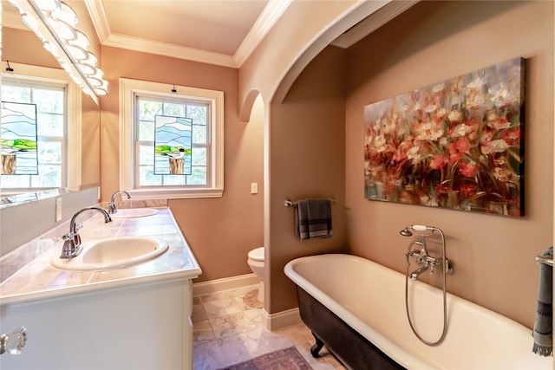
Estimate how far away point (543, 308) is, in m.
0.81
